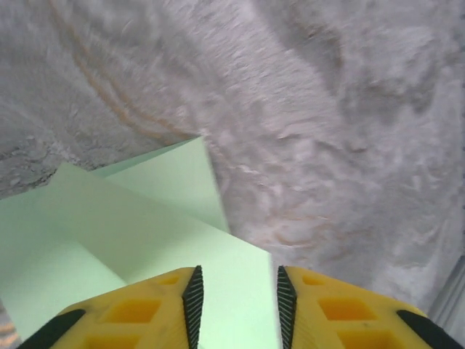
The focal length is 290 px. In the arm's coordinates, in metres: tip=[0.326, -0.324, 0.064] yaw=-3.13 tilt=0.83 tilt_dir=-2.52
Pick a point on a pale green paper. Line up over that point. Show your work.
Pale green paper: at (141, 238)
Where the gripper would land: (166, 250)
Offset right in the image ≈ -0.012 m
Offset up in the image ≈ 0.008 m
Image right, in the arm's axes = (cos(yaw), sin(yaw)) = (cos(-3.13), sin(-3.13)) = (-1.000, -0.012)
Image up, in the arm's axes = (-sin(yaw), cos(yaw)) = (0.012, -1.000)
Move = offset right * image right + offset up * image up = -0.012 * (-1.000, -0.012) + 0.008 * (0.012, -1.000) = (0.012, -0.008) m
Goal = tip + move = (0.326, -0.324) + (0.012, -0.008) = (0.338, -0.332) m
Length of the move = sqrt(0.012^2 + (-0.008)^2) = 0.014 m
Lined up already (within 0.02 m)? 0.014 < 0.02, so yes
